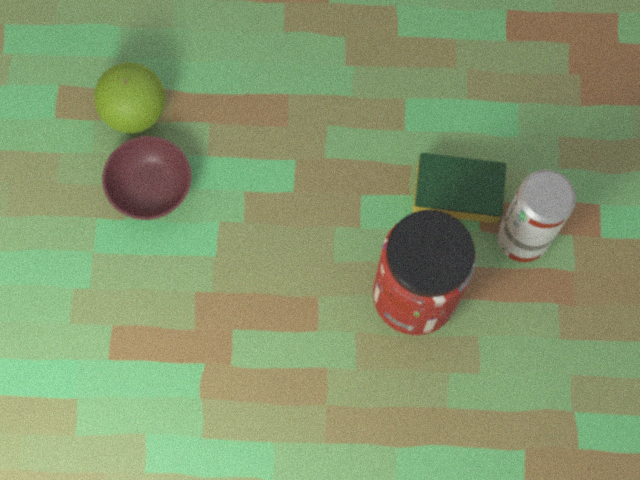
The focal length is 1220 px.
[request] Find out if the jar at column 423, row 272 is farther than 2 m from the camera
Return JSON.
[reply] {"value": false}
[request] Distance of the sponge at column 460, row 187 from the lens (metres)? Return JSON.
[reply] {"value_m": 1.23}
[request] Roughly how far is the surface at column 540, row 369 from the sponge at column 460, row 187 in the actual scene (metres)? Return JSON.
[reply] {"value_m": 0.20}
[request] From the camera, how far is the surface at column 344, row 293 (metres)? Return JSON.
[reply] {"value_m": 1.22}
